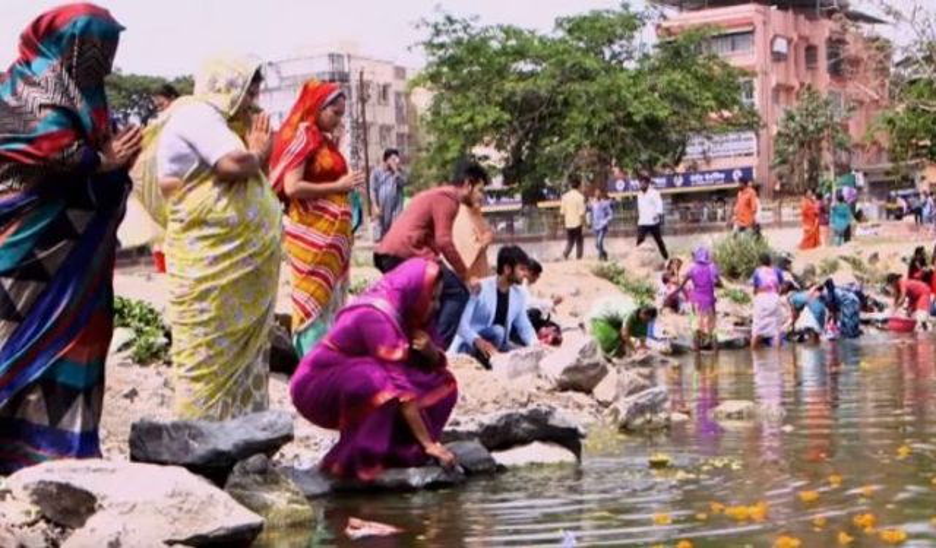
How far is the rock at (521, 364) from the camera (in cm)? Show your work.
Edge pixels: (490, 363), (545, 353)
Real span ≈ 39.3 cm
Span in pixels = √((545 - 490)² + (363 - 353)²) = 56 px
Focal length ≈ 1560 px
Distance = focal length · real span / span in pixels = 1560 · 39.3 / 56 = 1094.8 cm
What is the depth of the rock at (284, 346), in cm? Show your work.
Edge pixels: (285, 326), (279, 373)
Real span ≈ 29.6 cm
Span in pixels = √((285 - 279)² + (373 - 326)²) = 47 px
Distance = focal length · real span / span in pixels = 1560 · 29.6 / 47 = 982.5 cm
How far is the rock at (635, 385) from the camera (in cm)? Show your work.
Edge pixels: (617, 384), (653, 384)
Real span ≈ 25.0 cm
Span in pixels = 653 - 617 = 36 px
Distance = focal length · real span / span in pixels = 1560 · 25.0 / 36 = 1083.3 cm
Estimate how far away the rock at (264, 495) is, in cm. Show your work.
Edge pixels: (237, 462), (300, 525)
Real span ≈ 35.9 cm
Span in pixels = √((300 - 237)² + (525 - 462)²) = 89 px
Distance = focal length · real span / span in pixels = 1560 · 35.9 / 89 = 629.3 cm
